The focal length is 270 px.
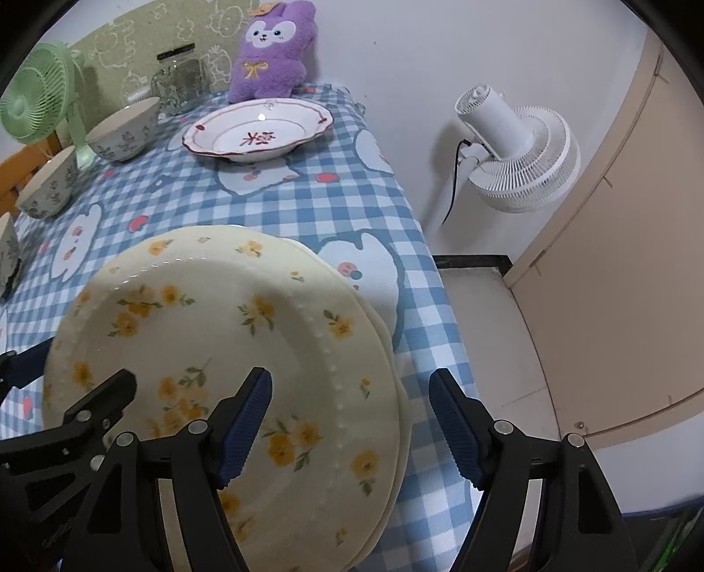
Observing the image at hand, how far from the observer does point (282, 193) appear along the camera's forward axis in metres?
0.223

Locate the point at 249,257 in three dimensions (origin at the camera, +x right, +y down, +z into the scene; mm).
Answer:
(-50, -23, 128)

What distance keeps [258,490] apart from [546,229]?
3.905 feet

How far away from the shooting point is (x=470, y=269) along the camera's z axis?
1.176 meters

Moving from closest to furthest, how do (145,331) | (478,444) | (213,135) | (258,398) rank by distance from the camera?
(478,444) < (258,398) < (145,331) < (213,135)

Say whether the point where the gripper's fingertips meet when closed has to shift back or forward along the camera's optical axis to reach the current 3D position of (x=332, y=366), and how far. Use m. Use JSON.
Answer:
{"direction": "back", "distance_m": 0.024}

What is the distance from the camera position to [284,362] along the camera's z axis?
0.119 meters

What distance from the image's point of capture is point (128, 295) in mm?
117

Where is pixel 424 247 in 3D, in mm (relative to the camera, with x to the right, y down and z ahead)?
(60, -44, 210)

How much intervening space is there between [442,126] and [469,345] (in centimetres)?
78.7

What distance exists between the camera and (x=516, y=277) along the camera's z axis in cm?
107.5

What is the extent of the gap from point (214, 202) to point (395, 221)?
0.530 feet

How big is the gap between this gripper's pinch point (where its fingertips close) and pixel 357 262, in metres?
0.090

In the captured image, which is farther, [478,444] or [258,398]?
[258,398]

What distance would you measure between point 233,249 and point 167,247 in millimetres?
44

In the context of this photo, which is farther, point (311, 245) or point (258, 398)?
point (311, 245)

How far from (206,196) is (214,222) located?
4.3cm

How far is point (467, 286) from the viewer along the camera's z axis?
3.688 ft

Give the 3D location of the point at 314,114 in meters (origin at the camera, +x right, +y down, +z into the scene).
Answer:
(-0.043, -0.232, 0.274)

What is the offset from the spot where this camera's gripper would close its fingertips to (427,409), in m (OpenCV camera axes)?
(0.045, 0.026, 0.016)

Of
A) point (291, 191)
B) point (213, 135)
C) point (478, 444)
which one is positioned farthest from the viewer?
point (213, 135)

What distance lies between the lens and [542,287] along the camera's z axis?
932 millimetres

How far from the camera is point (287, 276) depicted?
12.5cm

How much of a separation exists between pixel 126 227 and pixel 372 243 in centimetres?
23.7

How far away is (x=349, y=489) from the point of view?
0.264ft

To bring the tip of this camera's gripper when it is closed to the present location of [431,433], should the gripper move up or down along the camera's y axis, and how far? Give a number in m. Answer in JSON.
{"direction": "down", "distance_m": 0.038}
